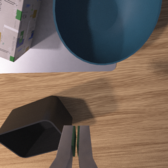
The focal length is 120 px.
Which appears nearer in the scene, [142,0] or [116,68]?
[142,0]

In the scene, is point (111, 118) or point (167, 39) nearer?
point (167, 39)

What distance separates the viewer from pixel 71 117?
36.1 centimetres

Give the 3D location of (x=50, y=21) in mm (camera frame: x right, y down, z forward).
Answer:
(-62, -115, 227)

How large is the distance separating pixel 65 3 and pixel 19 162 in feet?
2.007

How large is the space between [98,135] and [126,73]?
0.244 metres

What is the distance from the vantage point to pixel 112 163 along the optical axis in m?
0.530

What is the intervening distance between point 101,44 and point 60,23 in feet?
0.284

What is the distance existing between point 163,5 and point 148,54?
89mm

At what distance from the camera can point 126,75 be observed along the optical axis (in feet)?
0.957

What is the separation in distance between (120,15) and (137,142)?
16.85 inches

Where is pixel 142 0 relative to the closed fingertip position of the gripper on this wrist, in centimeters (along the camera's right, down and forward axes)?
(9.6, -17.5, 6.5)

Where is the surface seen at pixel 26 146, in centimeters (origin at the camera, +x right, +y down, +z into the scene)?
(-17.0, 18.5, 35.8)

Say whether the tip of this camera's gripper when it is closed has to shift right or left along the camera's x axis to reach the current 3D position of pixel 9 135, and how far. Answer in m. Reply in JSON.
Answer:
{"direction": "left", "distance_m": 0.191}

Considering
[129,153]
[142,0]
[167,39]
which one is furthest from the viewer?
[129,153]

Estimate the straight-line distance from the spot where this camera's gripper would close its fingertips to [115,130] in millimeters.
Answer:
328

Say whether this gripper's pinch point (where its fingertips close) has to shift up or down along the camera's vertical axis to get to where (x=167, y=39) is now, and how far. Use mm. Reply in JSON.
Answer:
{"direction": "up", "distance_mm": 138}

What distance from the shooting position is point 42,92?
0.315 m

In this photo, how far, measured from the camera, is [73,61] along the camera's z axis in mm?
269

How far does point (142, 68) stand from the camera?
282 millimetres

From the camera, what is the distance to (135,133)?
41.8 cm

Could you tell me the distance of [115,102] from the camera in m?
0.338

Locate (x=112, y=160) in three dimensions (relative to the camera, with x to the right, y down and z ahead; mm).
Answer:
(123, 325, 517)

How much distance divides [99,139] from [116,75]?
0.851ft

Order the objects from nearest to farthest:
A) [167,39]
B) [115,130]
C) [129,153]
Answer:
1. [167,39]
2. [115,130]
3. [129,153]

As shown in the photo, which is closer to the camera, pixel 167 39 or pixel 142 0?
pixel 142 0

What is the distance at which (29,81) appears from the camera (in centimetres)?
29.8
